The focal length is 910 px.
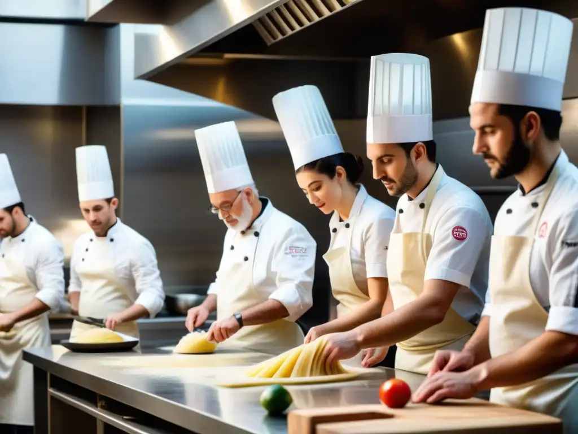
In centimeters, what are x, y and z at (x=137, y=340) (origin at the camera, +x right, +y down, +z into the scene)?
(-59, 48, 354)

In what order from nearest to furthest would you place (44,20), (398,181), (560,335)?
(560,335) → (398,181) → (44,20)

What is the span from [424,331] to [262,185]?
2758mm

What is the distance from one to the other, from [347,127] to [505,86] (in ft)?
9.44

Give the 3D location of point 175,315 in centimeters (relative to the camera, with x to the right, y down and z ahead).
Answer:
(-65, 56, 522)

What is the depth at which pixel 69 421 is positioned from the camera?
359cm

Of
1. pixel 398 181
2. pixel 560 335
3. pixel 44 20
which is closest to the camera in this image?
pixel 560 335

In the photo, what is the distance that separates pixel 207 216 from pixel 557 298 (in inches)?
143

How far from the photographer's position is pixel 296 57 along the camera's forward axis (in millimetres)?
4340

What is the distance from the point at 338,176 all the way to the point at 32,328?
247cm

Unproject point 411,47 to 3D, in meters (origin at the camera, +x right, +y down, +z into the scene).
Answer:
(0.53, -0.74, 3.94)

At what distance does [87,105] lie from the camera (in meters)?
5.61

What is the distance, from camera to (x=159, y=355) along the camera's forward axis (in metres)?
3.28

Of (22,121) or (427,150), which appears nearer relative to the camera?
(427,150)

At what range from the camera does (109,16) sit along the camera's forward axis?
411cm

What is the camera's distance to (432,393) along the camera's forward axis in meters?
1.92

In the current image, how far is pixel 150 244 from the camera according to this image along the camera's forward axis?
4.87 metres

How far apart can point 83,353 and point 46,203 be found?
2.37 meters

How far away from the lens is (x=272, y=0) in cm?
275

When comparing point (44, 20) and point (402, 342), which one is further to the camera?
point (44, 20)

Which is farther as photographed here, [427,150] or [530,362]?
[427,150]

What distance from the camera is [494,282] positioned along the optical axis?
214 centimetres

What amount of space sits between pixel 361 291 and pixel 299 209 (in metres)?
2.13
